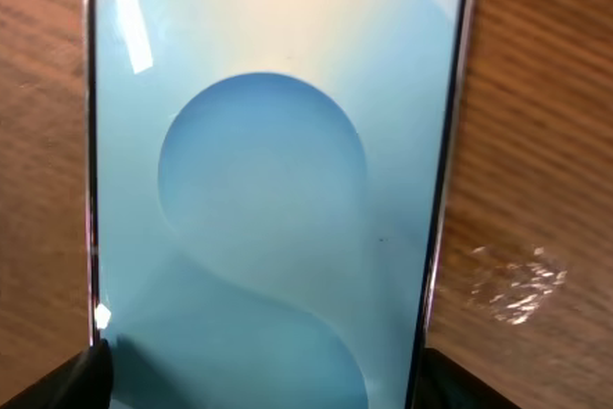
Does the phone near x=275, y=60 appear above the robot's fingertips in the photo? Yes.
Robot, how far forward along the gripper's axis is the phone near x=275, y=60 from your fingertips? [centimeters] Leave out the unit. 1.9
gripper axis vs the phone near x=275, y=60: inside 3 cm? No.
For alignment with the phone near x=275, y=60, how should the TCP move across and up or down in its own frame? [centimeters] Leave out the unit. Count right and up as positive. [0.2, 6.0]
